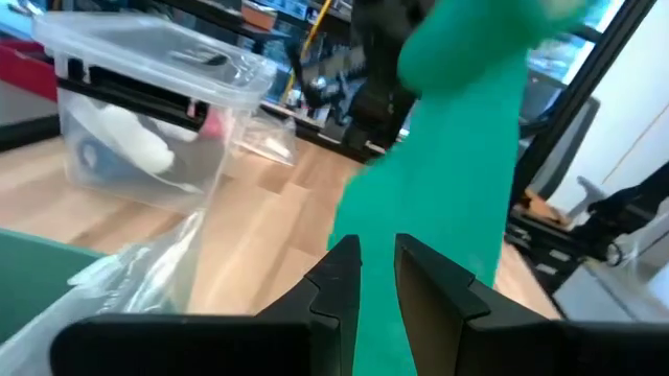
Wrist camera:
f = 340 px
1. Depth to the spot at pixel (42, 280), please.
Looks like 15.0 centimeters.
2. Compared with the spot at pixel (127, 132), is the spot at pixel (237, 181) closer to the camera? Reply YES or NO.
NO
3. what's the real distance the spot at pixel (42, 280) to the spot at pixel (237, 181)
Estimated: 37.3 centimeters.
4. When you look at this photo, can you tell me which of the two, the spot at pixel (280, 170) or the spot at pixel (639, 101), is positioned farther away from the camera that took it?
The spot at pixel (639, 101) is the more distant one.
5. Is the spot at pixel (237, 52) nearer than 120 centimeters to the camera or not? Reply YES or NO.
YES
